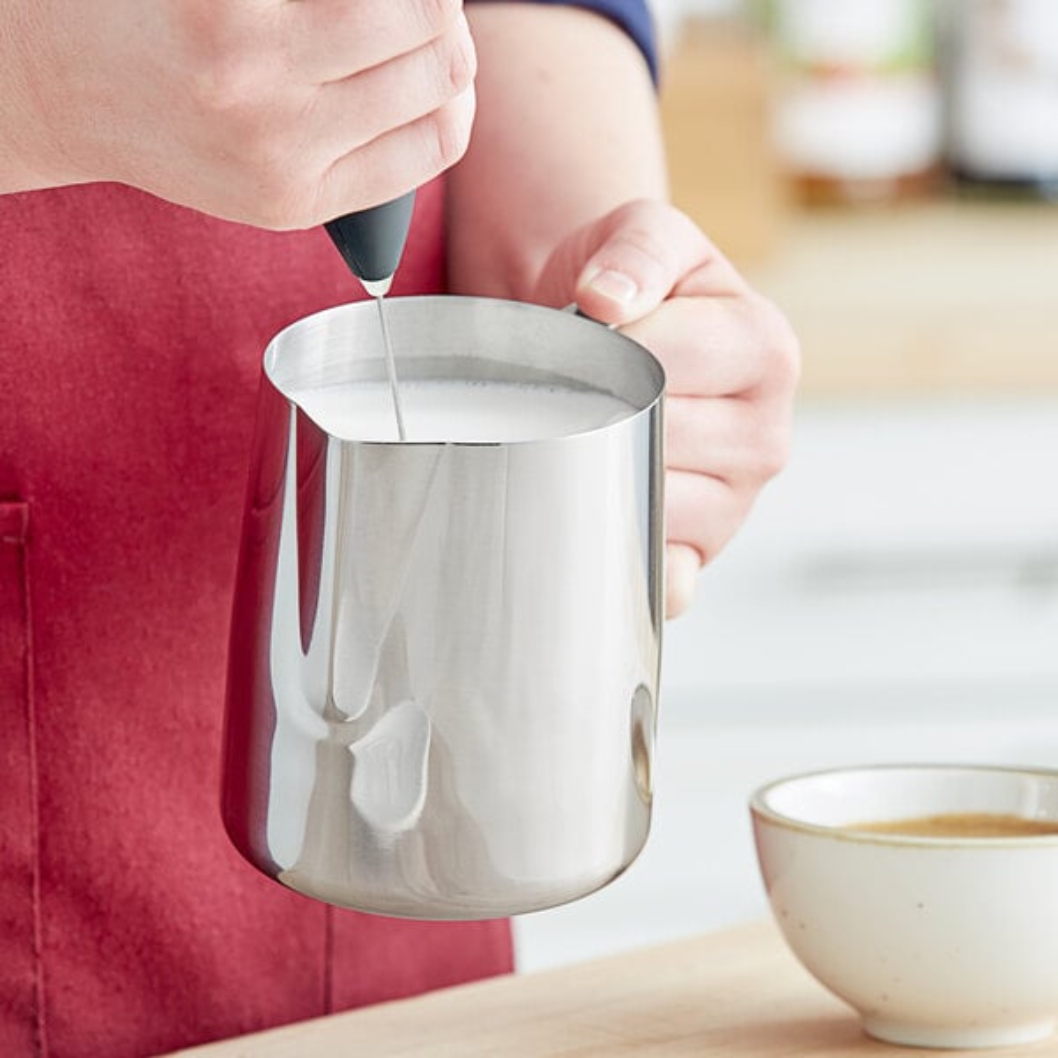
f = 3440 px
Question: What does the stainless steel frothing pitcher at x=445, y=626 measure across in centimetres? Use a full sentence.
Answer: The physical width of the stainless steel frothing pitcher at x=445, y=626 comes out to 10.3 cm.

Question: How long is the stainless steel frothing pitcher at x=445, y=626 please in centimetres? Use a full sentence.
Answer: Tip to tip, the stainless steel frothing pitcher at x=445, y=626 measures about 15.0 cm.

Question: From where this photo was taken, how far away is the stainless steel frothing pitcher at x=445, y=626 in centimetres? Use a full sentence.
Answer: The camera depth at the stainless steel frothing pitcher at x=445, y=626 is 81.6 cm.

